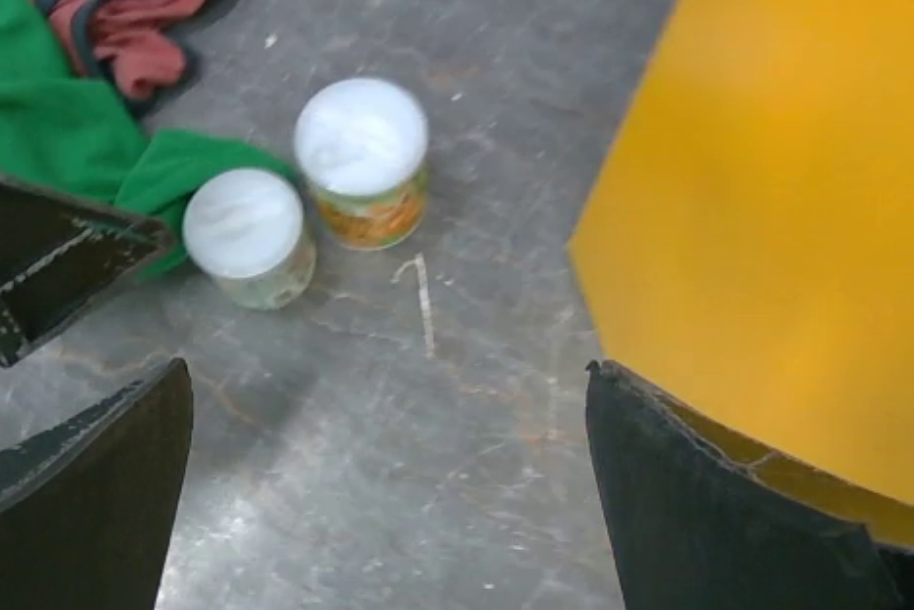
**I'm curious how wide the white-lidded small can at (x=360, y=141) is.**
From the image, the width of the white-lidded small can at (x=360, y=141) is estimated at 70 mm.

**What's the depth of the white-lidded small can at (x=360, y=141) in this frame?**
The range from the camera to the white-lidded small can at (x=360, y=141) is 431 mm.

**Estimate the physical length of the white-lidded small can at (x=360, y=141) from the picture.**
End to end, the white-lidded small can at (x=360, y=141) spans about 104 mm.

